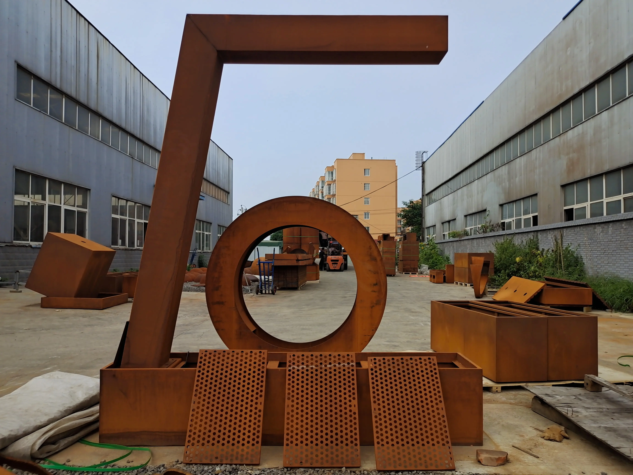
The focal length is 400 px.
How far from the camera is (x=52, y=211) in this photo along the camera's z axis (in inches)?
586

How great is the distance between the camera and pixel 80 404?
3410mm

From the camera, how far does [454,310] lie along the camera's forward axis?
5.43 meters

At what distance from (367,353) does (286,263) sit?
480 inches

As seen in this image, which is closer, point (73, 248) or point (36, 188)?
point (73, 248)

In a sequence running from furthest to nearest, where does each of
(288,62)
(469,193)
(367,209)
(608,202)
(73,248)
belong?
(367,209) → (469,193) → (608,202) → (73,248) → (288,62)

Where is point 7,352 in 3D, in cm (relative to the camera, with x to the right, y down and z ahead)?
(-463, 172, 600)

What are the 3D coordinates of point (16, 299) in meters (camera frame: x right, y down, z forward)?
(-8.08, 1.67, 10.77)

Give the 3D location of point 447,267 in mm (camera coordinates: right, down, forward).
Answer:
(6484, 1486, 19797)

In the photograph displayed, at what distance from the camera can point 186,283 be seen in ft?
57.9

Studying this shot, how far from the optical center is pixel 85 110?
55.2 feet

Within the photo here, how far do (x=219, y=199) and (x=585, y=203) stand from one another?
95.3ft

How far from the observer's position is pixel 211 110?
11.4ft

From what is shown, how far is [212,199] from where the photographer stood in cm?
3397

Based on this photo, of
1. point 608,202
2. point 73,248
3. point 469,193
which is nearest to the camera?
point 73,248

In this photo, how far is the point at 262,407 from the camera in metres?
2.92

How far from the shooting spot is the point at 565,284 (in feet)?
34.4

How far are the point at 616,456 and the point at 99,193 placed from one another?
63.6 ft

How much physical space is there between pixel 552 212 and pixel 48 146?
19.4 m

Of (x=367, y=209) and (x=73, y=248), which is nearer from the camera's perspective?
(x=73, y=248)

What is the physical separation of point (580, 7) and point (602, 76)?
10.7 ft

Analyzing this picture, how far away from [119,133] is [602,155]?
20.2 meters
